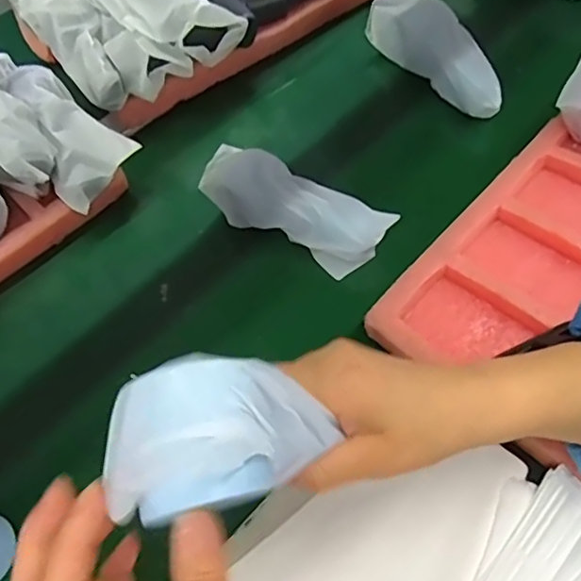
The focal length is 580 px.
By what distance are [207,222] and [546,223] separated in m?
0.320

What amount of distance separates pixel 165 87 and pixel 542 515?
1.855 ft

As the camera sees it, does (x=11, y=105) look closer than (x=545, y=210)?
No

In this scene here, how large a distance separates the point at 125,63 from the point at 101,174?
0.144m

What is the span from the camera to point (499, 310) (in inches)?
18.87

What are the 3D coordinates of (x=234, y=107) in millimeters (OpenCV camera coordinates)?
(-72, -235, 750)

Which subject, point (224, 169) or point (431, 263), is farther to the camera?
point (224, 169)

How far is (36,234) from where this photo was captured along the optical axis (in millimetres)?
571

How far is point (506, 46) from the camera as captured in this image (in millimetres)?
800

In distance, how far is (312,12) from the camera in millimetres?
719

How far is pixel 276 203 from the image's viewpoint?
528 millimetres

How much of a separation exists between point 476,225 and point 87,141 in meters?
0.385

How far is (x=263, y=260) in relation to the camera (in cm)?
56.8

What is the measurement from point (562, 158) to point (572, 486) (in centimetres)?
30.6

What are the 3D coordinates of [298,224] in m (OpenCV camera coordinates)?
(0.007, -0.061, 0.530)

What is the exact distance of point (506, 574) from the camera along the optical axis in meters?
0.368

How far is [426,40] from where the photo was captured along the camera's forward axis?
24.74 inches

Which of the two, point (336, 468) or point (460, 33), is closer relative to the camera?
point (336, 468)

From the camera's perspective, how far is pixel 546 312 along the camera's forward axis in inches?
17.93

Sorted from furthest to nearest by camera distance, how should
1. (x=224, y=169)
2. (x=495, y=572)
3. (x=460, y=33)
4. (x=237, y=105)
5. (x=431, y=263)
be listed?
1. (x=237, y=105)
2. (x=460, y=33)
3. (x=224, y=169)
4. (x=431, y=263)
5. (x=495, y=572)

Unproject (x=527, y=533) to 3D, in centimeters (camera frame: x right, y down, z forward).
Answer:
(15.6, 16.0, 37.7)

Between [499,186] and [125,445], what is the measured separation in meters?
0.435

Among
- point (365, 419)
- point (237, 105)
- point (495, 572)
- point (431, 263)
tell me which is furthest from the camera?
point (237, 105)
